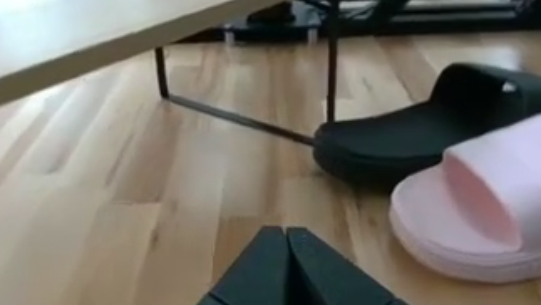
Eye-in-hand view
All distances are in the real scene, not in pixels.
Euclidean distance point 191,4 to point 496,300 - 9.4 inches.
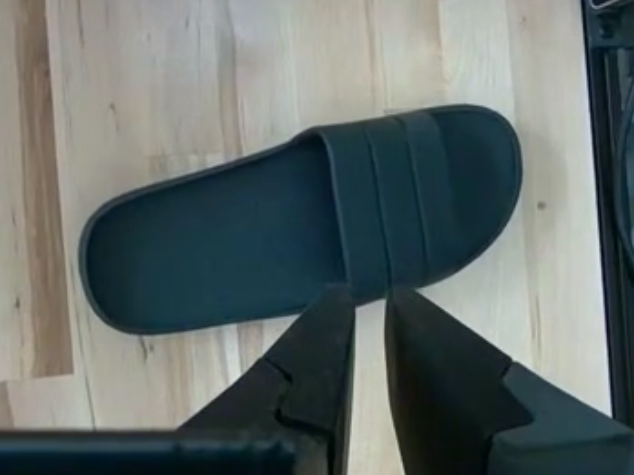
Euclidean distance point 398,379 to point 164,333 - 9.2 inches.
